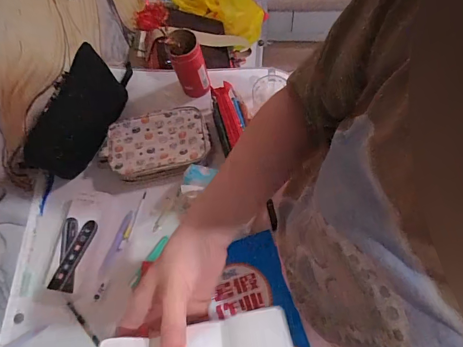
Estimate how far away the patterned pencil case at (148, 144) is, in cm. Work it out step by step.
Edge pixels: (98, 157), (209, 133)
Actual size parallel to the image plane: about 23.9 cm
Size in the image = sqrt((209 - 98)^2 + (157 - 133)^2) = 114 px
Focal length: about 340 px
Depth = focal length * actual size / size in the image = 340 * 23.9 / 114 = 71.3 cm
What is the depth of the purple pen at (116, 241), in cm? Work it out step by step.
Edge pixels: (132, 211), (103, 273)
Actual size parallel to the image plane: about 13.8 cm
Size in the image = sqrt((132 - 103)^2 + (273 - 211)^2) = 68 px
Depth = focal length * actual size / size in the image = 340 * 13.8 / 68 = 69.0 cm
